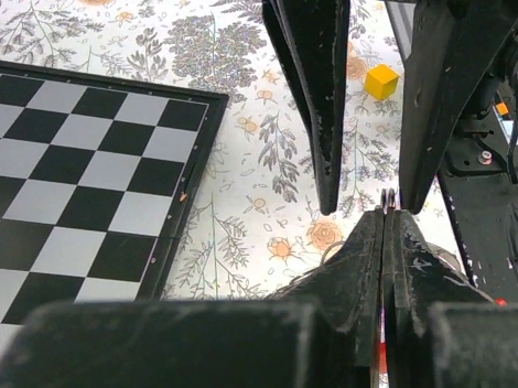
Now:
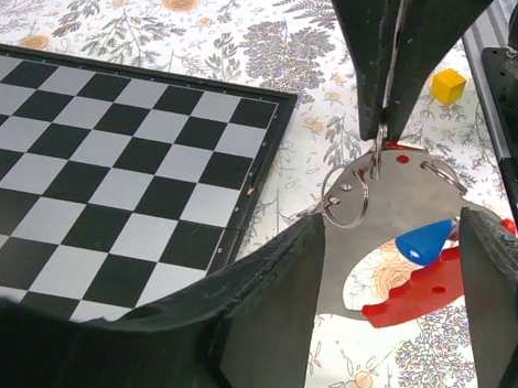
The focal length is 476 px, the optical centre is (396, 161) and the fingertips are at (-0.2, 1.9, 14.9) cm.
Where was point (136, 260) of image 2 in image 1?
[61, 277]
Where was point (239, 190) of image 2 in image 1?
[171, 196]
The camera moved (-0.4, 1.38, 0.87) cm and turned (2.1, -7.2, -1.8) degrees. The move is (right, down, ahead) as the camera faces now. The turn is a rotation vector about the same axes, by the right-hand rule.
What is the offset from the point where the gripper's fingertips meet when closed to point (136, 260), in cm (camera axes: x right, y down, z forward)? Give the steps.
In image 1: (61, 277)
Lens distortion: small
Without the rotation = (61, 277) rotated by (-2.1, 7.2, 1.8) degrees = (138, 277)
Parallax in y = 277 - 260 = 17 px
Pixels from centre = 277 - 161 = 116 px
Depth = (focal length * move down - pixels from centre * move ahead) / parallax = (476 * 1.38 - 116 * 0.87) / 17 = (656.88 - 100.92) / 17 = 555.96 / 17 = 32.7 cm
Right of the camera: about -18.1 cm
Down from the camera: about 6.9 cm
Offset = (right, down, depth) - fingertips = (-18.1, 6.9, 32.7) - (-0.2, 1.9, 14.9) = (-17.9, 5.0, 17.8) cm
Is that point where the fingertips would close? no
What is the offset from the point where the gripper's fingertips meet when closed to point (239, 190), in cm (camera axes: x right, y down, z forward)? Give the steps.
In image 1: (171, 196)
Lens distortion: small
Without the rotation = (171, 196) rotated by (-2.1, 7.2, 1.8) degrees = (239, 206)
Parallax in y = 206 - 190 = 16 px
Pixels from centre = 206 - 161 = 45 px
Depth = (focal length * move down - pixels from centre * move ahead) / parallax = (476 * 1.38 - 45 * 0.87) / 16 = (656.88 - 39.15) / 16 = 617.73 / 16 = 38.6 cm
Right of the camera = (x - centre x) * depth / focal length = (239 - 396) * 38.6 / 476 = -12.7 cm
Down from the camera = (y - centre y) * depth / focal length = (190 - 161) * 38.6 / 476 = 2.4 cm
Offset = (right, down, depth) - fingertips = (-12.7, 2.4, 38.6) - (-0.2, 1.9, 14.9) = (-12.5, 0.5, 23.7) cm
Is that point where the fingertips would close? no
